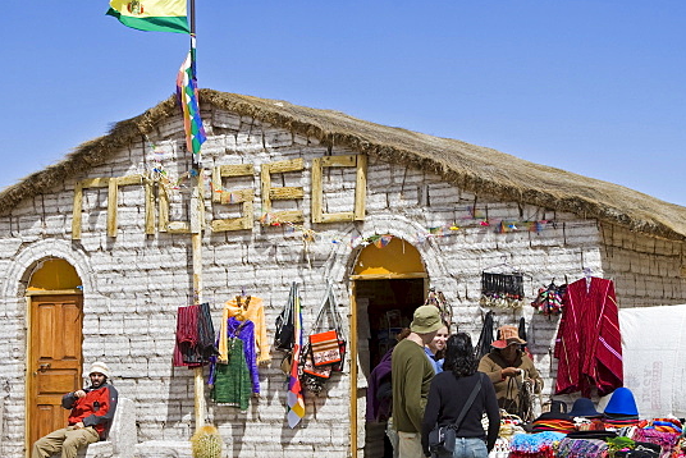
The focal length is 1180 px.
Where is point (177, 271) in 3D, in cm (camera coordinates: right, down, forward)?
(-195, 50, 1383)

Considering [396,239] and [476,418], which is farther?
[396,239]

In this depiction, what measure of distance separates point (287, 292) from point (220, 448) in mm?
2280

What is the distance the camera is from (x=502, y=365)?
1068cm

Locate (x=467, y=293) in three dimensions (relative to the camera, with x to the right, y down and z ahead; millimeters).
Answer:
(1296, 672, 12200)

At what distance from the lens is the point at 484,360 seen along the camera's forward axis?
10.8 m

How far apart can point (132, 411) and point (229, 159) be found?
316 centimetres

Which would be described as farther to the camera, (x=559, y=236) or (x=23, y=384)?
(x=23, y=384)

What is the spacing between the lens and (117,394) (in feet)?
44.0

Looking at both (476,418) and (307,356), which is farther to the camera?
(307,356)

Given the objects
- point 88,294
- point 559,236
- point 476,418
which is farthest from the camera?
point 88,294

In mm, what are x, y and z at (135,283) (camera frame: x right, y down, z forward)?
(-2482, 650, 14037)

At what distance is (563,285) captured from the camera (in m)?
11.7

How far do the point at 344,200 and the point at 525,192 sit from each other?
85.8 inches

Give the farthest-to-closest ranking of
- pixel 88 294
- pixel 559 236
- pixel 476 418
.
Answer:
pixel 88 294 > pixel 559 236 > pixel 476 418

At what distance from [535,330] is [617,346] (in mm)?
891

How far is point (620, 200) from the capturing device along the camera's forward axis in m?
12.9

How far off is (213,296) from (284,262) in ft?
3.25

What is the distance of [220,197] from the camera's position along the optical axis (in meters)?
13.7

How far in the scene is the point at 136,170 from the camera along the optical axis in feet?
46.7

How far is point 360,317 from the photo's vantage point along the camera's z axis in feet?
43.9

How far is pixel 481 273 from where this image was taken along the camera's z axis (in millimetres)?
12131

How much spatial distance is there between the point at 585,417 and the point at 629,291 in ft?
7.94
